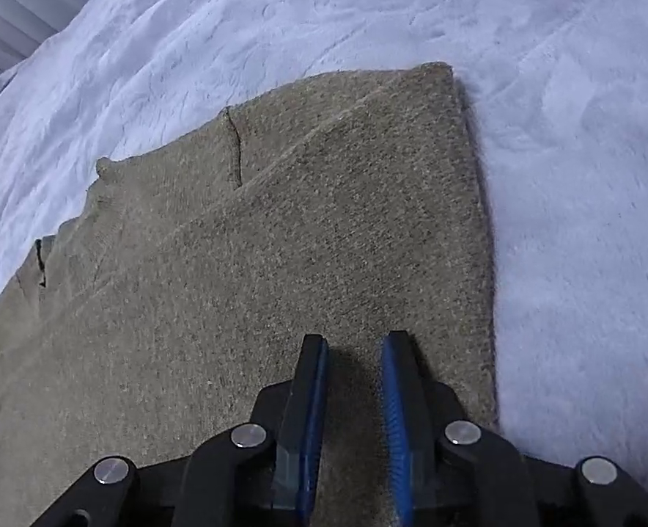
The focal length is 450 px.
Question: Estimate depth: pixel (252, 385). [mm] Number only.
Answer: 125

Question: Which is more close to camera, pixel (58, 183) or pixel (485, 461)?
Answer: pixel (485, 461)

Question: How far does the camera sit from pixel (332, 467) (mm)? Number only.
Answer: 102

